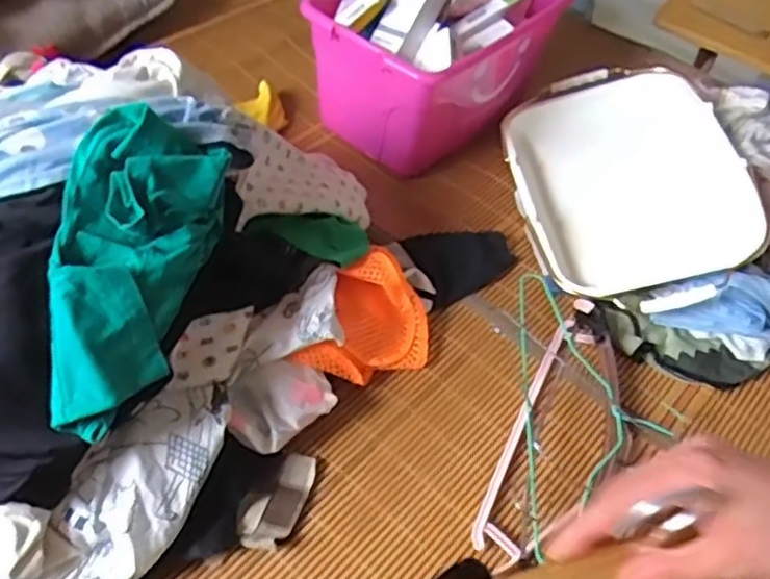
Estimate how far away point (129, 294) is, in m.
0.618
